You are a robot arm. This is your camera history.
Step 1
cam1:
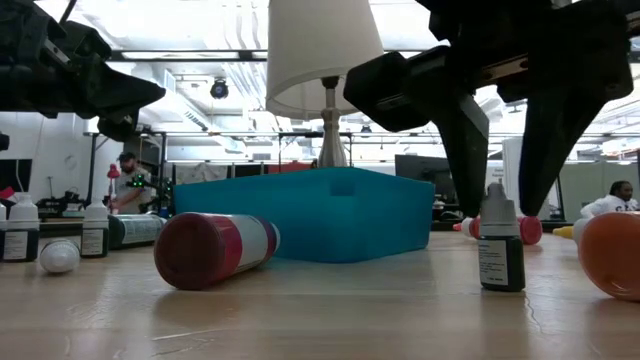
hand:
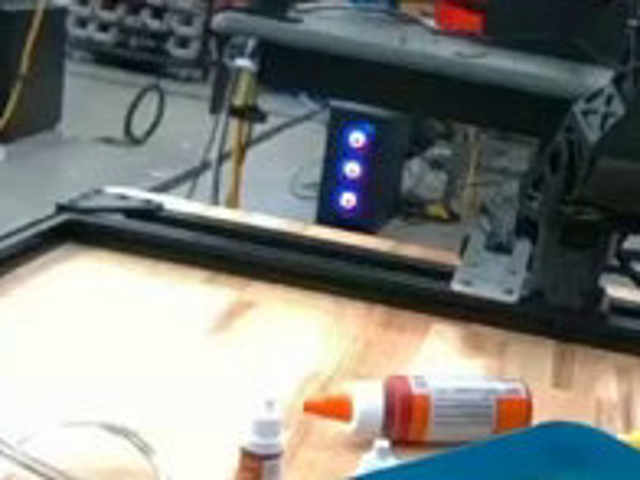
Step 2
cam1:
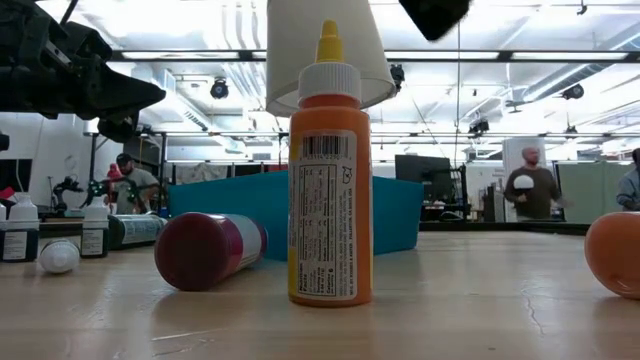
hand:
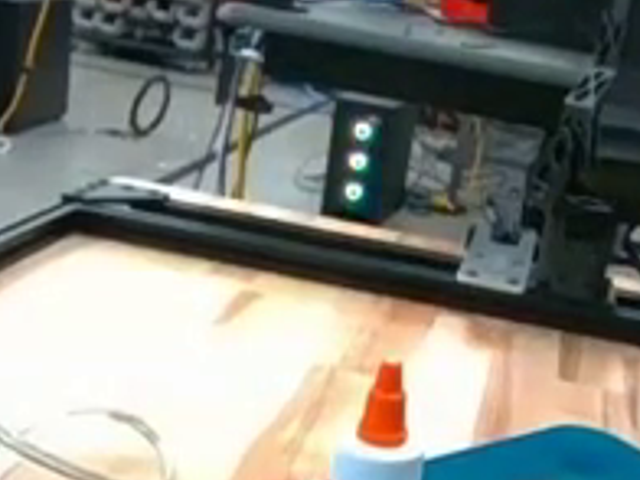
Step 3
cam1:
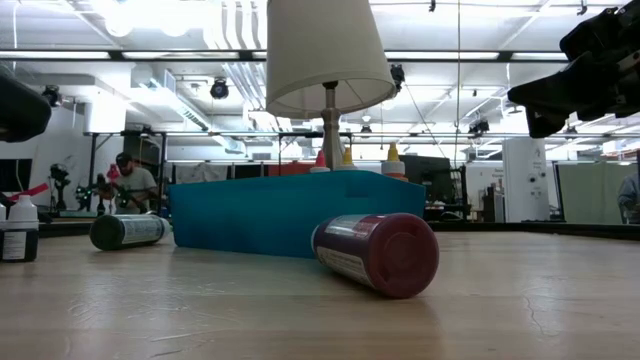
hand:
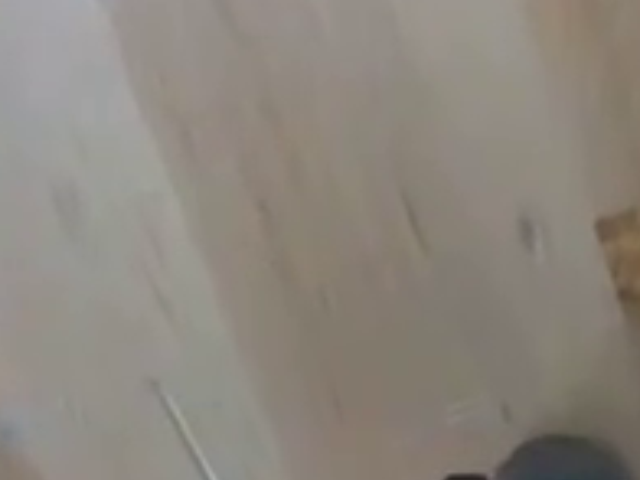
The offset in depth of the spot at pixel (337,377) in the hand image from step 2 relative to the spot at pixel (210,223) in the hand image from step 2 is -27.7 cm.
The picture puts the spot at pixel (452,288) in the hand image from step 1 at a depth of 86.4 cm.
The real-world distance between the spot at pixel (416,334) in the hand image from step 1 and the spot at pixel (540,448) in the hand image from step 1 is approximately 36.9 cm.
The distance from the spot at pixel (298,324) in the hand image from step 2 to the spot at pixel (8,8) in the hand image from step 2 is 371.6 cm.
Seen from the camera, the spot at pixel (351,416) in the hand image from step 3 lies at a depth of 12.7 cm.
